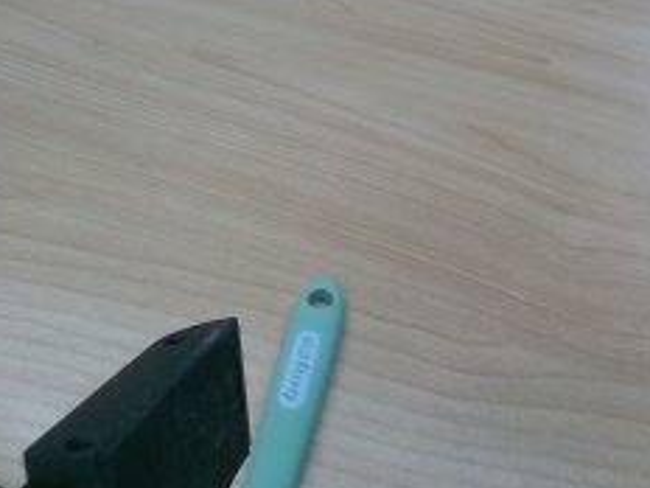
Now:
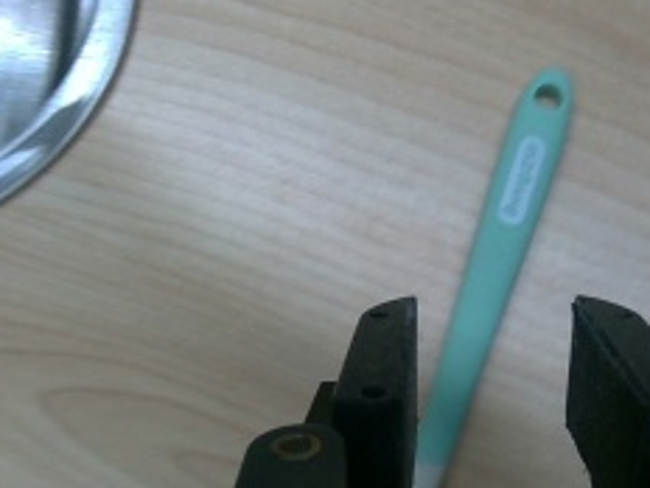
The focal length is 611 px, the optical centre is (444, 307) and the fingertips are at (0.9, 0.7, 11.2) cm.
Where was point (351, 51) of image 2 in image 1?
[174, 282]
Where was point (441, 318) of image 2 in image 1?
out of view
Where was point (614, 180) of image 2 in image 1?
[423, 374]
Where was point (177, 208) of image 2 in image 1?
out of view
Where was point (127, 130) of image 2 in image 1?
out of view
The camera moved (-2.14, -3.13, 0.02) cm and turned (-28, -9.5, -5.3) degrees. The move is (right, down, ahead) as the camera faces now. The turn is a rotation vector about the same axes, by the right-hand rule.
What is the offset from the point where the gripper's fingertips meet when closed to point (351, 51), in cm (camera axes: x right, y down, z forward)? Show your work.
Same point in image 1: (174, 282)
Lens distortion: small
Without the rotation = (174, 282) rotated by (28, 9.5, 5.3) degrees = (275, -63)
Parallax in y = -63 - 51 = -114 px
Pixels from centre = -63 - 307 = -370 px
Depth = (focal length * move down - pixels from centre * move ahead) / parallax = (611 * (-3.13) - (-370) * 0.02) / (-114) = (-1912.43 - (-7.4)) / (-114) = -1905.03 / (-114) = 16.7 cm
Right of the camera = (x - centre x) * depth / focal length = (351 - 444) * 16.7 / 611 = -2.5 cm
Down from the camera = (y - centre y) * depth / focal length = (51 - 307) * 16.7 / 611 = -7.0 cm
Offset = (right, down, depth) - fingertips = (-2.5, -7.0, 16.7) - (0.9, 0.7, 11.2) = (-3.4, -7.7, 5.5) cm
Is that point where the fingertips would close? no
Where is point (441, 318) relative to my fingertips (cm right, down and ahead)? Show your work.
Same point in image 1: out of view, so can't triangulate
Depth: about 16.3 cm
Right of the camera = (x - centre x) * depth / focal length = (441 - 444) * 16.3 / 611 = -0.1 cm
Down from the camera = (y - centre y) * depth / focal length = (318 - 307) * 16.3 / 611 = 0.3 cm
Offset = (right, down, depth) - fingertips = (-0.1, 0.3, 16.3) - (0.9, 0.7, 11.2) = (-1.0, -0.4, 5.1) cm
Is that point where the fingertips would close? no
